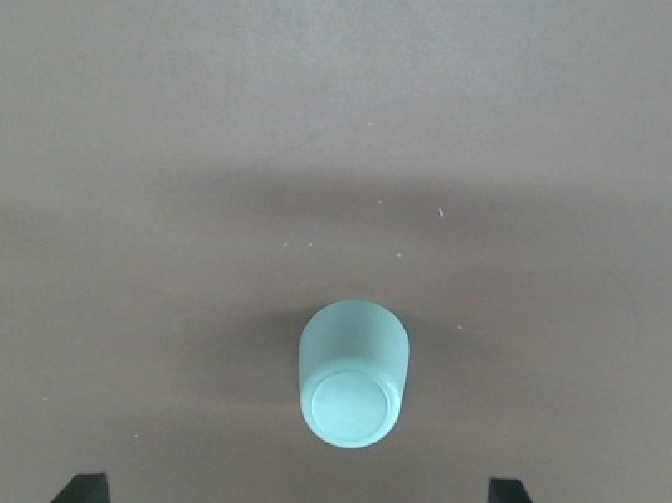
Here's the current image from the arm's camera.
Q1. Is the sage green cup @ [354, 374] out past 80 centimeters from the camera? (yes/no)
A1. No.

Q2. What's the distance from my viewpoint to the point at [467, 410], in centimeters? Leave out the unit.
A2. 45.1

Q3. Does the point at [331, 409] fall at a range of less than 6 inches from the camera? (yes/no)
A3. No.

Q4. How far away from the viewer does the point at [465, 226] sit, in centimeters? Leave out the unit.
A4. 42.1

